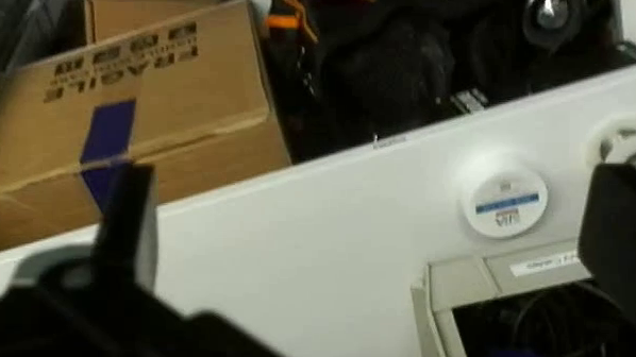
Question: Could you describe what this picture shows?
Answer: A tilted view of a white surface with a round white object and a grey container on or near it, with brown cardboard and dark items behind and black gripper parts at the edges.

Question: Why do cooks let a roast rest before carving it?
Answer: So it keeps more of its juices

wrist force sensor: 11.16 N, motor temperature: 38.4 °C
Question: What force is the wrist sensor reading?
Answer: 11.16 N

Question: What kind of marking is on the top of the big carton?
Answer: It has dark printed symbols and lettering, including the word FRAGILE.

Question: What is the distance between the camera and the surface at 260,330?
Answer: ~0.691 m

Question: Along the viewing direction, how far away is the blue strip seen at 107,131?
Answer: ~0.762 m

